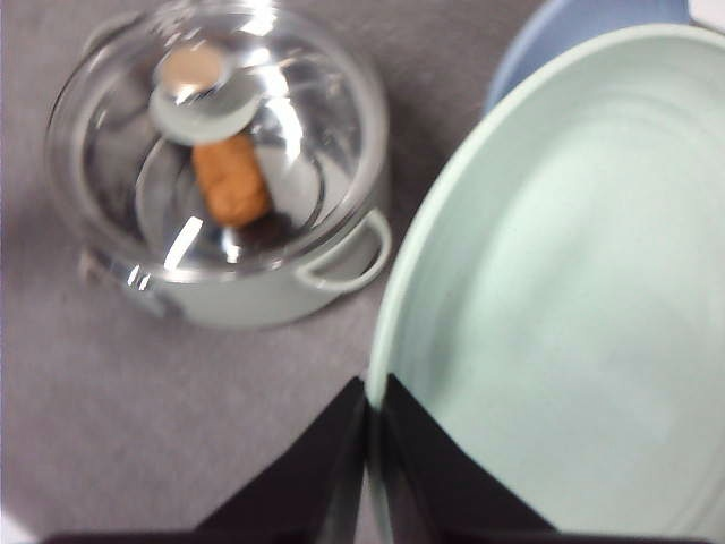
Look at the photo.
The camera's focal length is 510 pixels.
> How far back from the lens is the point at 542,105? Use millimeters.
About 134 mm
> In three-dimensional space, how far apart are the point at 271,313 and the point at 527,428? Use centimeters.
About 25.5 cm
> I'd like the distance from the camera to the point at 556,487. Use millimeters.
About 170 mm
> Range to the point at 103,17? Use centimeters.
About 58.1 cm
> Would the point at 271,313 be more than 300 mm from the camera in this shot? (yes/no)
Yes
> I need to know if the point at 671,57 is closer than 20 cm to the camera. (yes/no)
Yes
